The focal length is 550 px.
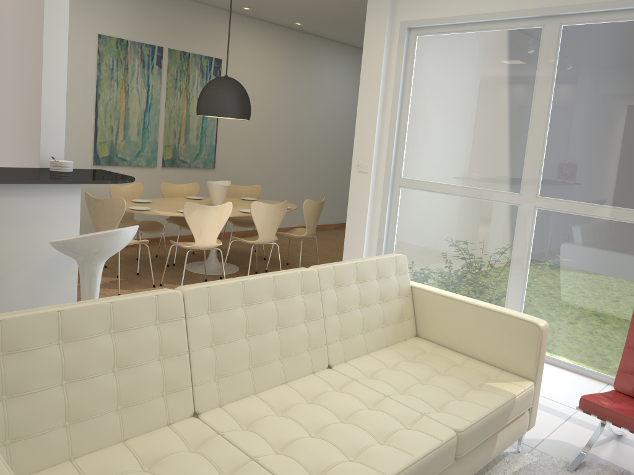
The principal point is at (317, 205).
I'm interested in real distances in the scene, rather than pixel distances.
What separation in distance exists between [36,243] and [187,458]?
1.81 meters

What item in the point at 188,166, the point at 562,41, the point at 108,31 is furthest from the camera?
the point at 188,166

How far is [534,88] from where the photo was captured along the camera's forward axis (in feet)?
14.1

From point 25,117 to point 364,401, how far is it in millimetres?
3020

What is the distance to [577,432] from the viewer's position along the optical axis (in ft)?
10.6

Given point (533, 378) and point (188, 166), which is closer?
point (533, 378)

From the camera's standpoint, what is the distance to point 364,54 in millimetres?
5242

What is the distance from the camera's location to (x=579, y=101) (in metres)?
4.06

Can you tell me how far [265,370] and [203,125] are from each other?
5.48 meters

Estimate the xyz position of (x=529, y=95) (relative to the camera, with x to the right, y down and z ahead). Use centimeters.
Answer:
(168, -86, 432)

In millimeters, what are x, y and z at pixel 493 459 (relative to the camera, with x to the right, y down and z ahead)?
(909, 1316, 2829)

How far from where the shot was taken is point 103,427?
190 cm

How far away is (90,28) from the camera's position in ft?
20.3

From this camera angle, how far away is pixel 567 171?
163 inches

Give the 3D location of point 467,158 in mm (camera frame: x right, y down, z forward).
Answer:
(1293, -399, 4700)

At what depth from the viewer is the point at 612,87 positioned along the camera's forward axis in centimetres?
391

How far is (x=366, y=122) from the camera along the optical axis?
5.25 metres

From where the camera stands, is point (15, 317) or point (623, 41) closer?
point (15, 317)

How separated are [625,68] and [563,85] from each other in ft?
1.38

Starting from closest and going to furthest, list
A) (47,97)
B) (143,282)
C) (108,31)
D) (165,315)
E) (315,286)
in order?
(165,315)
(315,286)
(47,97)
(143,282)
(108,31)

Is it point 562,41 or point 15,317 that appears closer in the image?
point 15,317

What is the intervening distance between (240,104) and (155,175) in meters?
1.88

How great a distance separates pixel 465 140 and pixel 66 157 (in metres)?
4.38
